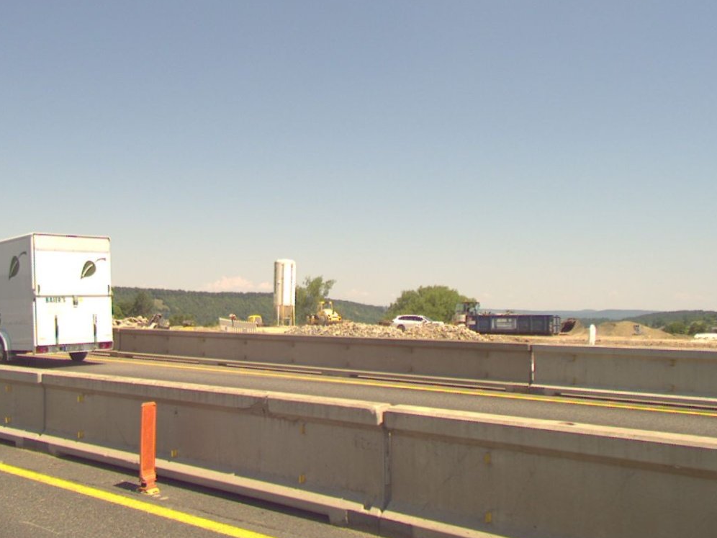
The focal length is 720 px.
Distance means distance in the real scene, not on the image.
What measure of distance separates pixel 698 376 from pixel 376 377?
531cm

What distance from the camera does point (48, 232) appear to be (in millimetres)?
14974

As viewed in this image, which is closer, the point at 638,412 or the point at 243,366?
the point at 638,412

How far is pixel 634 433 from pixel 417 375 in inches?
201

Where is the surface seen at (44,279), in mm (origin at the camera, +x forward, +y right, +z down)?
(15056, -6929, 216)

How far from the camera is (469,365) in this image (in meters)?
12.8

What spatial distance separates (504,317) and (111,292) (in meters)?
46.3

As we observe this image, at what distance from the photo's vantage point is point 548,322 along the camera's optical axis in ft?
186

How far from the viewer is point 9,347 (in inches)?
624

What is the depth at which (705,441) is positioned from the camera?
8.15m

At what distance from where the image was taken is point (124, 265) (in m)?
16.5

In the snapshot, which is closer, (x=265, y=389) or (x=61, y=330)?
(x=265, y=389)

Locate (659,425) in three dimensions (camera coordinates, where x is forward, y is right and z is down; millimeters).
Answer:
(9147, 3489, 1806)

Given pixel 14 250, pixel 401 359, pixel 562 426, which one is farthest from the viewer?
pixel 14 250

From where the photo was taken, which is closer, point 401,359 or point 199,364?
point 401,359

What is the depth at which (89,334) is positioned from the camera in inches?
613

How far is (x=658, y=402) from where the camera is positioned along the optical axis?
36.5 ft

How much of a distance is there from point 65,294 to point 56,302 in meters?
0.28

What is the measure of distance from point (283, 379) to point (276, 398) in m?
3.03

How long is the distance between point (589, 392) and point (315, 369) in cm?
543

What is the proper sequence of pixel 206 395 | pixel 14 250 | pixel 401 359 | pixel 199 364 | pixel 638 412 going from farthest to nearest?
pixel 199 364 > pixel 14 250 > pixel 401 359 > pixel 206 395 > pixel 638 412

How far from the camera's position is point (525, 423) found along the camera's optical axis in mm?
9067

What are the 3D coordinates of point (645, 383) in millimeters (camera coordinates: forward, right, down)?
(11115, 4053, 1613)
